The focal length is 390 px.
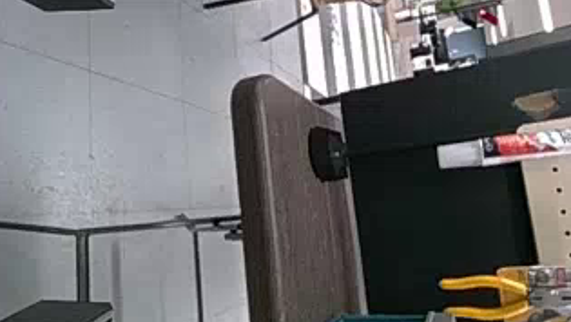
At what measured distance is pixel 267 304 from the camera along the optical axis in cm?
38.9

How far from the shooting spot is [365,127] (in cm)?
66.2

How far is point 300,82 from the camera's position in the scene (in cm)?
249.0

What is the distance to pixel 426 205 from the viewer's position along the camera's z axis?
1.984 feet

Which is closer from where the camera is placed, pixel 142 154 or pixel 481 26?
pixel 142 154

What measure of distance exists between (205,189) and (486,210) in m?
1.110

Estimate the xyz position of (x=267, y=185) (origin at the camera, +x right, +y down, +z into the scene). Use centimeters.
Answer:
(-1.8, 2.5, 41.1)

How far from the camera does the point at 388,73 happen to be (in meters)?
4.422

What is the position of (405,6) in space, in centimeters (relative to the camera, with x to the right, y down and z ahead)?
(137.9, -178.6, 441.2)

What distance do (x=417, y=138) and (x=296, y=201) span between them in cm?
26.6

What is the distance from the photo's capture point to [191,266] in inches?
54.10

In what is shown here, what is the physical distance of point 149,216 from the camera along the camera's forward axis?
1240 mm

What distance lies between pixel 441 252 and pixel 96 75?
1.031 m

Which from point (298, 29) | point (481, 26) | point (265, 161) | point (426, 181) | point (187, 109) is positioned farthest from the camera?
point (481, 26)

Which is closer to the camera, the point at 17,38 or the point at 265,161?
the point at 265,161

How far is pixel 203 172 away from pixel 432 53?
3595 mm

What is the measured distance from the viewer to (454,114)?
59.6 centimetres

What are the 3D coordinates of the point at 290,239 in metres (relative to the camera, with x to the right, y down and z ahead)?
(0.007, 0.087, 0.432)

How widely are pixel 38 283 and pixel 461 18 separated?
4.588m

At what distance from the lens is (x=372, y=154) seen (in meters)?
0.644

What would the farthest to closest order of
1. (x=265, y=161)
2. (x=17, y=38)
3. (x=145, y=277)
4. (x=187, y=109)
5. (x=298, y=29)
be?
1. (x=298, y=29)
2. (x=187, y=109)
3. (x=145, y=277)
4. (x=17, y=38)
5. (x=265, y=161)

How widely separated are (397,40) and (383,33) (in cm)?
19.3

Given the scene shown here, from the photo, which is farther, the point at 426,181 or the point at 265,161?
the point at 426,181
